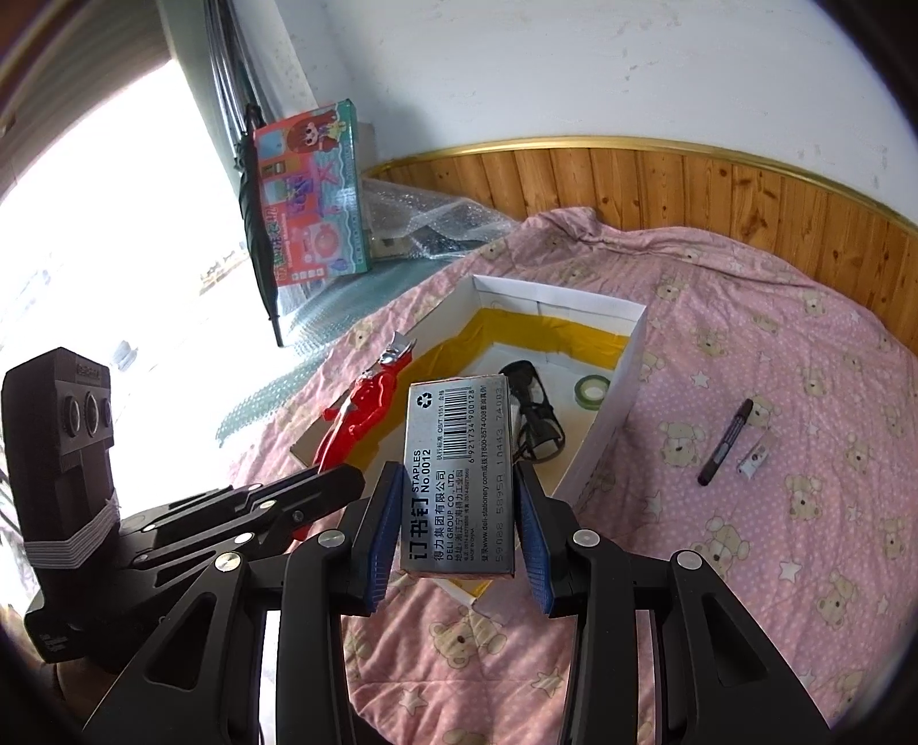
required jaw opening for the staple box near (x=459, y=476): 3.5 centimeters
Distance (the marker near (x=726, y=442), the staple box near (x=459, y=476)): 33.9 centimeters
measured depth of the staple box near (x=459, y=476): 11.1 centimeters
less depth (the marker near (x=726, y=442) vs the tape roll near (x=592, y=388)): the marker
